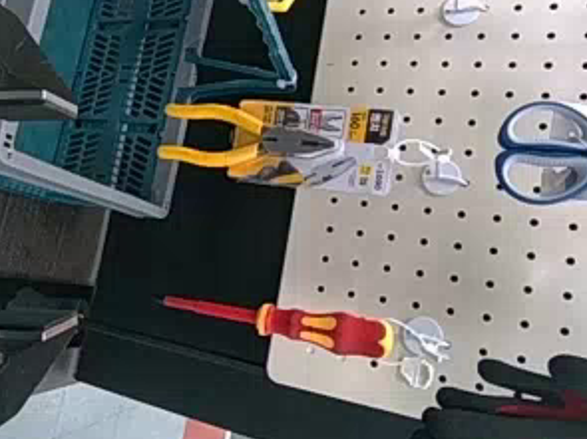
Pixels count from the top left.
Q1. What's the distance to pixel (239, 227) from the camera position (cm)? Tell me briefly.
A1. From where the picture was taken, pixel (239, 227) is about 48.3 cm away.

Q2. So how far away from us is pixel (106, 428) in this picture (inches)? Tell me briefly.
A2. The depth of pixel (106, 428) is 63.2 in.

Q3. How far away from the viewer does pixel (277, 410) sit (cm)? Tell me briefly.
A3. The camera is separated from pixel (277, 410) by 44.1 cm.

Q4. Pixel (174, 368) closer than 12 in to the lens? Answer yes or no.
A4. no

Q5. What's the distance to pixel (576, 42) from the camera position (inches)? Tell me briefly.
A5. The distance between the lens and pixel (576, 42) is 15.8 in.

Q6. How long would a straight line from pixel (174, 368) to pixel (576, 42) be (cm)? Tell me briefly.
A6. Pixel (576, 42) lies at a distance from pixel (174, 368) of about 51.4 cm.

